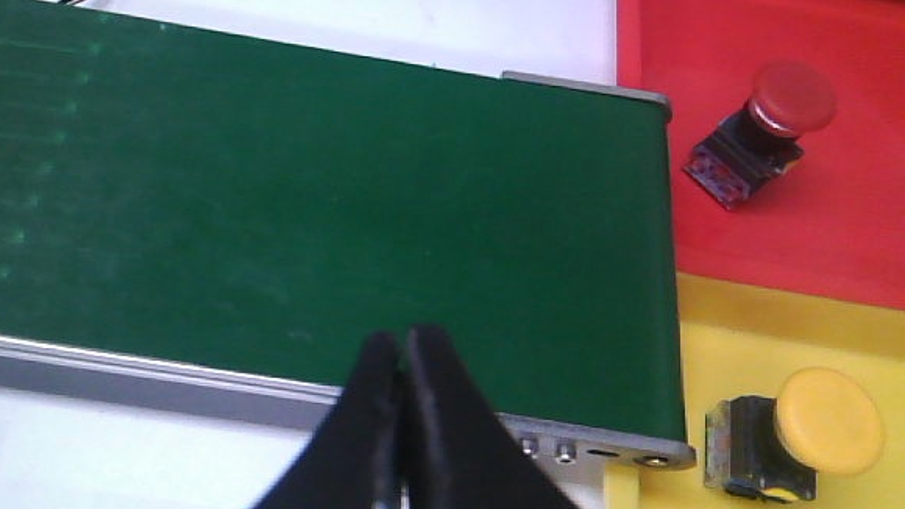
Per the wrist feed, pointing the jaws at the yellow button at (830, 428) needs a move down.
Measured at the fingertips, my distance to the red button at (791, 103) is 29.5 centimetres.
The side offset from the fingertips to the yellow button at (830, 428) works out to 14.7 centimetres right.
